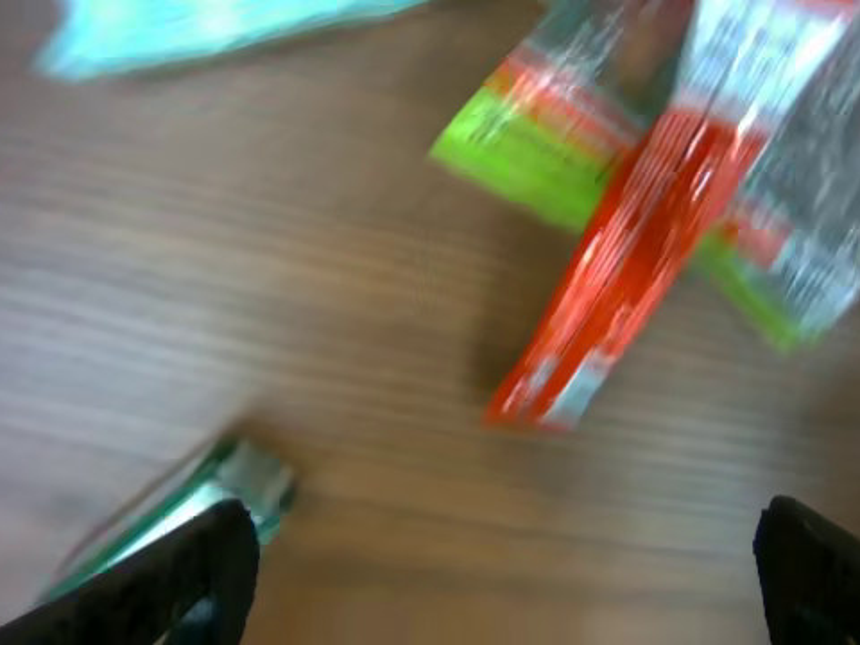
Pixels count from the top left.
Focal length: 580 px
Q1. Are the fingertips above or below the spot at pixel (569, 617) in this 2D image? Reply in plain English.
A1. In the 2D image, the fingertips are above the spot at pixel (569, 617).

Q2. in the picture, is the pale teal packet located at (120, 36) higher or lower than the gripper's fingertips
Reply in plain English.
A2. The pale teal packet located at (120, 36) is higher in the picture.

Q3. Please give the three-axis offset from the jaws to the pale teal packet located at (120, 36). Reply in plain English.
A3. Should be 97mm left, 73mm up and 90mm forward.

